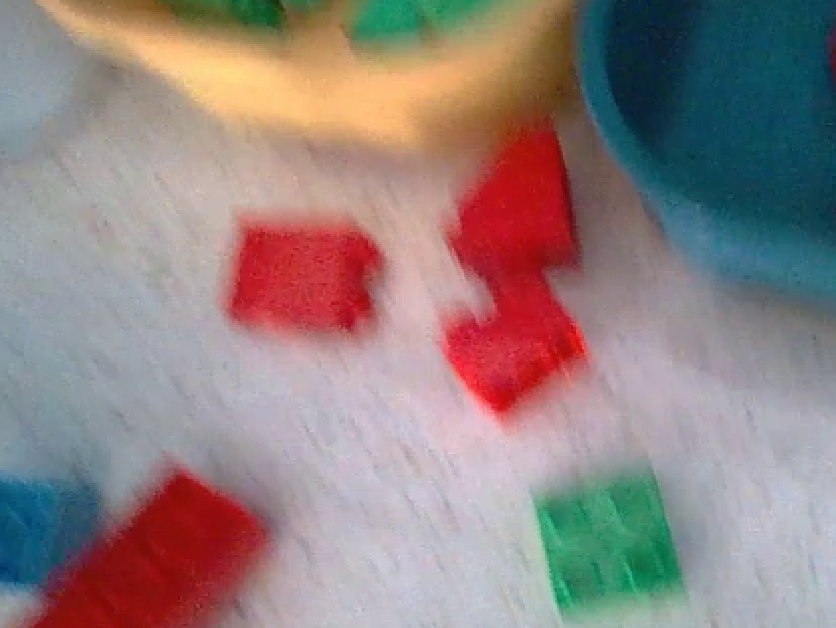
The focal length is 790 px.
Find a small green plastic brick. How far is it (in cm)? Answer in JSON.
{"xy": [606, 538], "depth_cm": 19.6}
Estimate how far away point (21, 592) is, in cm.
22.1
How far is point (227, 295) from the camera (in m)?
0.23
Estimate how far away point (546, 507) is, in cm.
19.8
